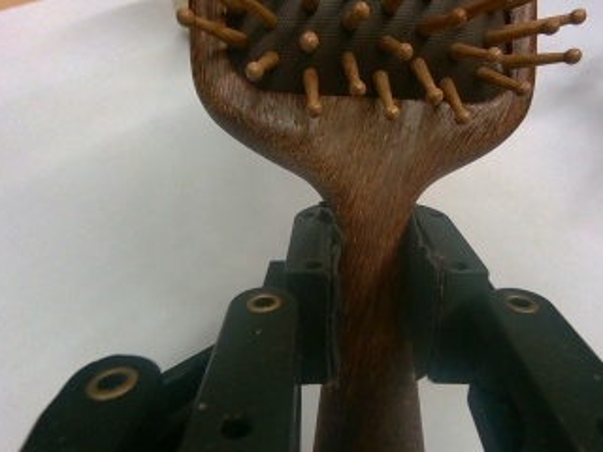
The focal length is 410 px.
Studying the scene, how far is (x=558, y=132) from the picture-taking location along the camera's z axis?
0.875 feet

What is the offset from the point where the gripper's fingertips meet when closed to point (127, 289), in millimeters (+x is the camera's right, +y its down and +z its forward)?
(-93, 20, 71)

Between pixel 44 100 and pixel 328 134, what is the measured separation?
0.237m

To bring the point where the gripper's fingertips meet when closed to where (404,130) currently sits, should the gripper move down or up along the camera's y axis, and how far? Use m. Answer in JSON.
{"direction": "up", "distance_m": 0.029}

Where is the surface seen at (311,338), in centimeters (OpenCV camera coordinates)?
(0.2, 2.1, 7.6)

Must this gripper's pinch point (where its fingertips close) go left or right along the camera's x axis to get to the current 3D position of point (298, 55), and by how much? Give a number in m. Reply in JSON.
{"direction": "left", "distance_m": 0.018}

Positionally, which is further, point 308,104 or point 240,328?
point 308,104

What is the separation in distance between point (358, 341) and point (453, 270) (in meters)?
0.027

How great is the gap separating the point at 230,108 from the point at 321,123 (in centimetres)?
2.0

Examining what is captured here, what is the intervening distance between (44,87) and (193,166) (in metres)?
0.118

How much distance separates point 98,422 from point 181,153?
0.199 meters

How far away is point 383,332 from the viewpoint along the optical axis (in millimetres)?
87

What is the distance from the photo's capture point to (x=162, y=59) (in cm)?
29.0

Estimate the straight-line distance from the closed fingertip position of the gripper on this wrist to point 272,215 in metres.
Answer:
0.105

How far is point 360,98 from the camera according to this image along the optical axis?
0.295 ft

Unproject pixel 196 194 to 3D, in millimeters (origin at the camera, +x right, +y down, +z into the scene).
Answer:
(-54, -16, 218)

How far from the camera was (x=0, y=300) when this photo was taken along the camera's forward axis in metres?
0.177

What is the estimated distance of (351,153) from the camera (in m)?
0.091

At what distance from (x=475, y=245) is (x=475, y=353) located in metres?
0.147

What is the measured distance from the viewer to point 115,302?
17.9 centimetres

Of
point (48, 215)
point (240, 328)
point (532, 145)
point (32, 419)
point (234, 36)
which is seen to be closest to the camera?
point (240, 328)

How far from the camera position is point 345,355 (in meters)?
0.087

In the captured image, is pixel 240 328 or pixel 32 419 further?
pixel 32 419

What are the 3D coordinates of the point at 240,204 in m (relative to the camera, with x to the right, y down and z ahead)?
(-0.031, -0.011, 0.215)

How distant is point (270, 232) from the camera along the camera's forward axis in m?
0.205

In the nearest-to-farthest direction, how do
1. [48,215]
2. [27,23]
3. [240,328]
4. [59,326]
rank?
[240,328] < [59,326] < [48,215] < [27,23]

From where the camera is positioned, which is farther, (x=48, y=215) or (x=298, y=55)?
(x=48, y=215)
